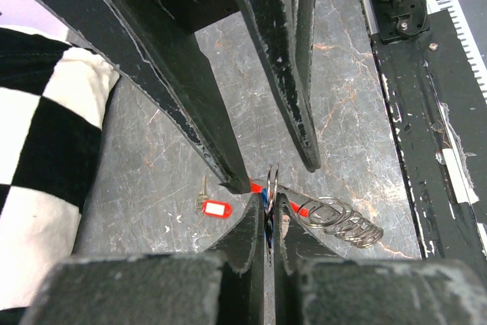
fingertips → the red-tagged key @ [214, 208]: 30 centimetres.
